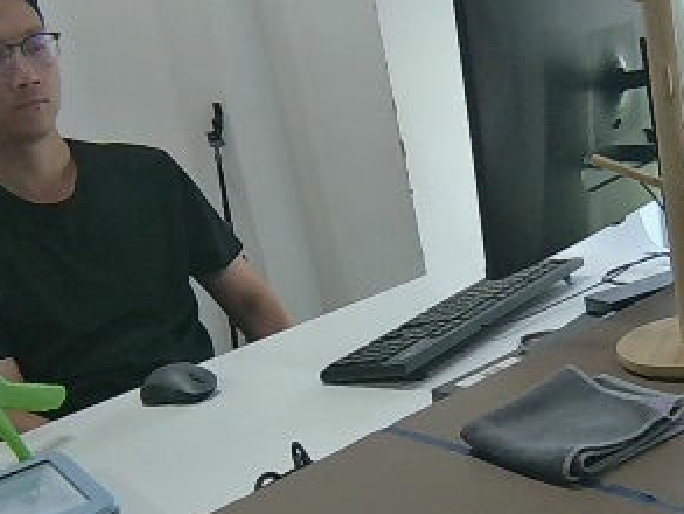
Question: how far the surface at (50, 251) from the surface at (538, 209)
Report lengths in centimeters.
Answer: 89.5 cm

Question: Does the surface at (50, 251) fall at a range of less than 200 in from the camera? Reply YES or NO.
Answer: YES

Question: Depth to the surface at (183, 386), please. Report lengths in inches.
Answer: 54.5 in

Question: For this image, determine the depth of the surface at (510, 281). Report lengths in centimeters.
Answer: 152.2 cm

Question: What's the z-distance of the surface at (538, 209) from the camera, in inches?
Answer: 44.9 in

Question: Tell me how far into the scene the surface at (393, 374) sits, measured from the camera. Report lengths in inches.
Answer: 50.0 in

